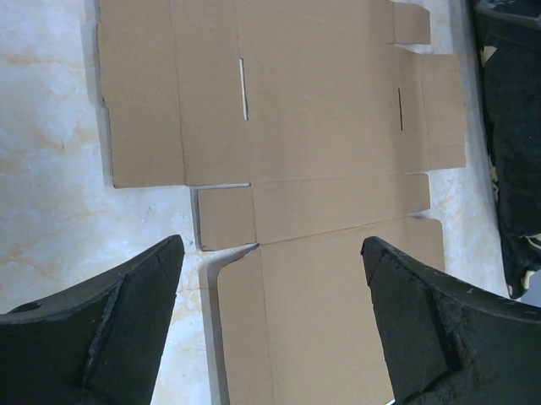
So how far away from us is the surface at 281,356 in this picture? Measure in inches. Maybe 13.3 inches.
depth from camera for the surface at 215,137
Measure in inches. I'd say 11.7 inches.
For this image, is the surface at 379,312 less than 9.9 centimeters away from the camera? No.
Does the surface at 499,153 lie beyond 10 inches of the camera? Yes.
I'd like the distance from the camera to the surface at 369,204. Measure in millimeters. Close to 421 millimeters.
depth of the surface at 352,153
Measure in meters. It's about 0.404 meters away.
